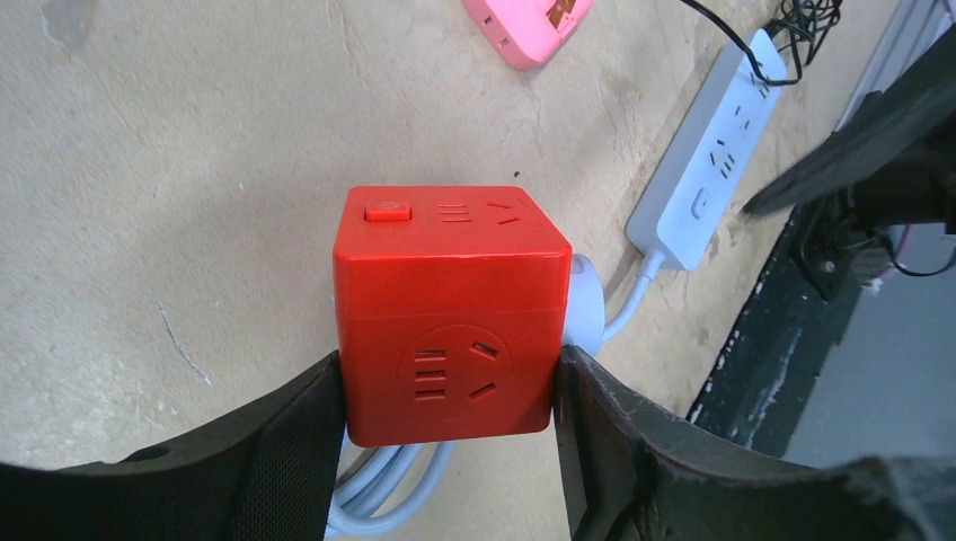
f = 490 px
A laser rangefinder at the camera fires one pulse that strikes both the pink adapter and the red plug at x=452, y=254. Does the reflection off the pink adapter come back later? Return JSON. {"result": "yes"}
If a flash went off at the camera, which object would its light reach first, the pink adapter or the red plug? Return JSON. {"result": "the red plug"}
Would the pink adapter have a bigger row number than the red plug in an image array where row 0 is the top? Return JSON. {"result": "no"}
